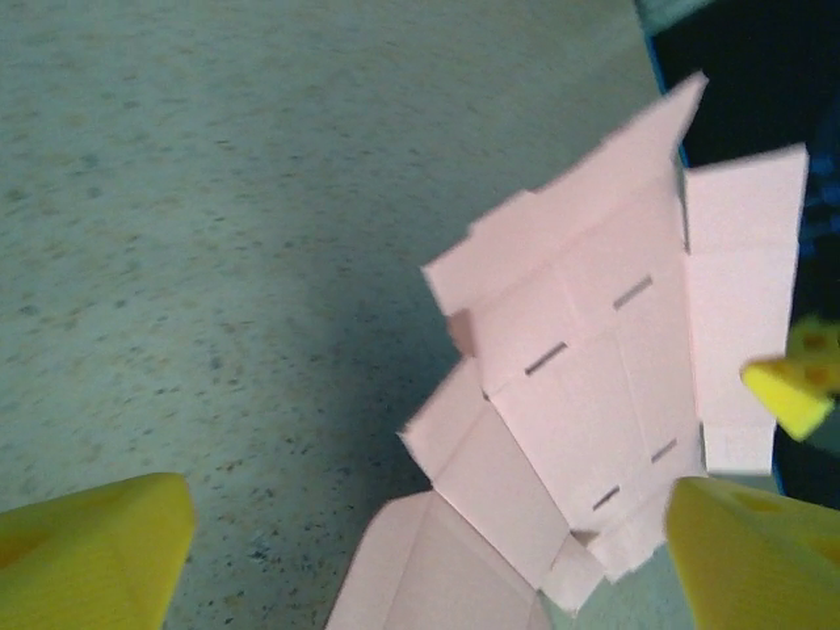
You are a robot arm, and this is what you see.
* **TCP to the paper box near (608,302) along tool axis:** 11.7 centimeters.
